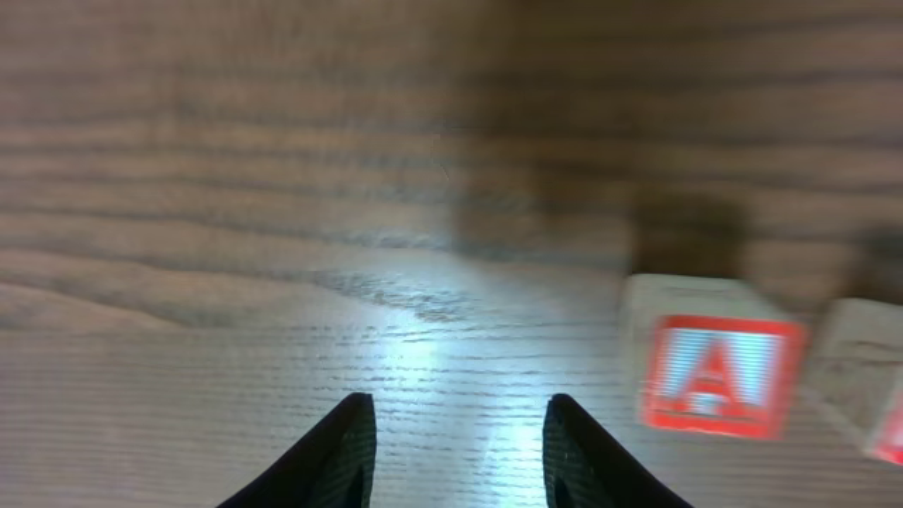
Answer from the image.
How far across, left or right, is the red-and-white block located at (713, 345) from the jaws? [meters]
0.067 meters to the right.
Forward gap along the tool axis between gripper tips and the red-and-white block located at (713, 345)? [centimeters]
2.4 centimeters.
